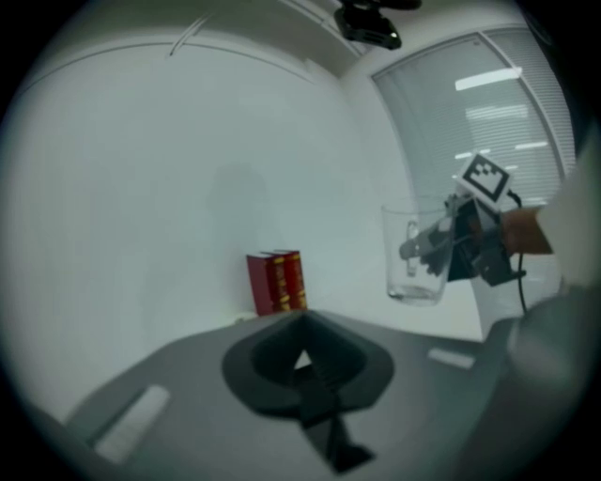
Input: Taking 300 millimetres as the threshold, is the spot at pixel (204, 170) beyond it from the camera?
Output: yes
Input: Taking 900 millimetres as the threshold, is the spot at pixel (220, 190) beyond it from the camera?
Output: no
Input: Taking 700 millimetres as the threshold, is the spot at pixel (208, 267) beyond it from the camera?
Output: no
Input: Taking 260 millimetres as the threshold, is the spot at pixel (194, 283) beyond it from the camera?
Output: yes
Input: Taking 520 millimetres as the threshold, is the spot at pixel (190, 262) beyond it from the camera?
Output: no
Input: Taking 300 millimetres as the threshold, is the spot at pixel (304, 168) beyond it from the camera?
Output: yes
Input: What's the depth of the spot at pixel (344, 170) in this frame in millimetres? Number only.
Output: 768
